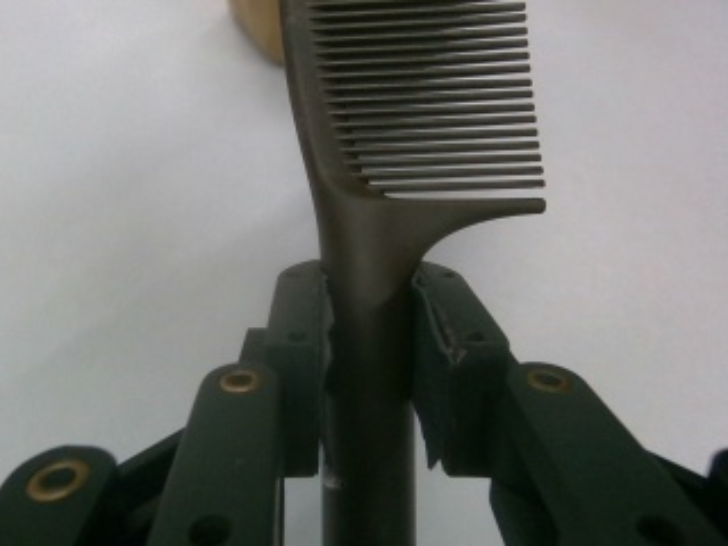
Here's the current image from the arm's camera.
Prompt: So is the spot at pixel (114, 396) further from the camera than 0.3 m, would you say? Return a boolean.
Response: false

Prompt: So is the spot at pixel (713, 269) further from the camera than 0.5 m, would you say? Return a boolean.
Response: false

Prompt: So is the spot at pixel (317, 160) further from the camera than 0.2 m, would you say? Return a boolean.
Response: false

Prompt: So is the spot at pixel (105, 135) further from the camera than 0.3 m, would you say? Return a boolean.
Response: false

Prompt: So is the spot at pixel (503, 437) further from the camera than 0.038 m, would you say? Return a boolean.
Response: true

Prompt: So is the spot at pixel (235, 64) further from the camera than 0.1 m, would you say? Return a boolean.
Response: true

